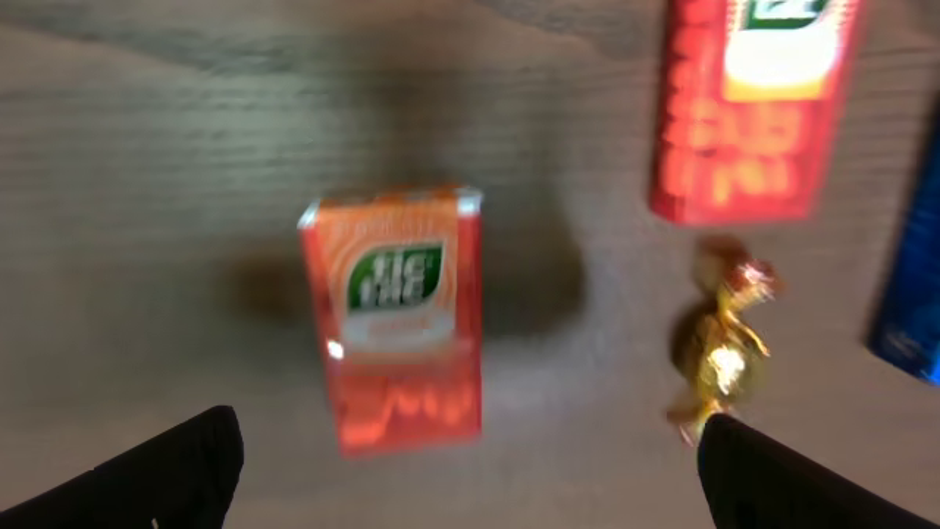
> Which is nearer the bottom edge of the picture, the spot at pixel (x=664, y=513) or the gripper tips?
the spot at pixel (x=664, y=513)
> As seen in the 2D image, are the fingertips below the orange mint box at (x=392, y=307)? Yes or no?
yes
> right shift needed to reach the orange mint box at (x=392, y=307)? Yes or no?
no
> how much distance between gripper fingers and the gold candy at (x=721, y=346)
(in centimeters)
8.3 centimeters
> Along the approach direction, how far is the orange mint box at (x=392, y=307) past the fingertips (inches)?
0.7 inches
